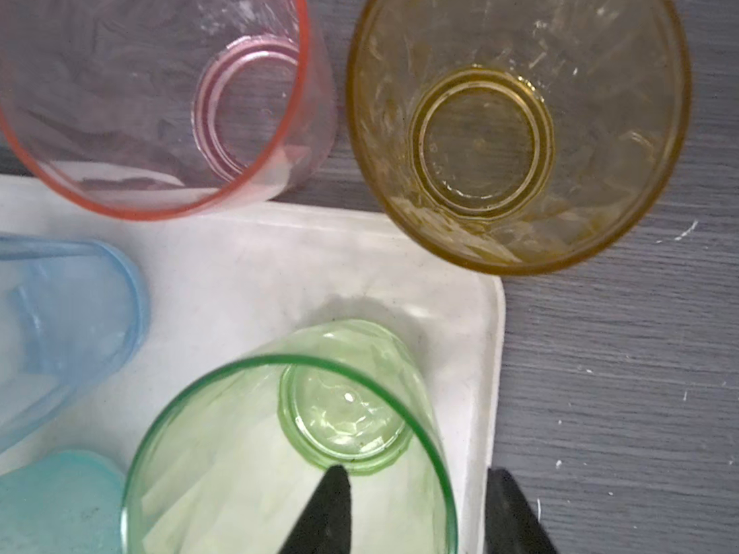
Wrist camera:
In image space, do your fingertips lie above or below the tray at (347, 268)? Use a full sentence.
In the photo, the fingertips are below the tray at (347, 268).
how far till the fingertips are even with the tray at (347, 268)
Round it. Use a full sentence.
Looking down the gripper's axis, the fingertips are behind the tray by 0.11 m.
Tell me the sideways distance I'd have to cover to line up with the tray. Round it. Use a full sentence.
Taken left-right from the claw, the tray is located 0.04 m left.
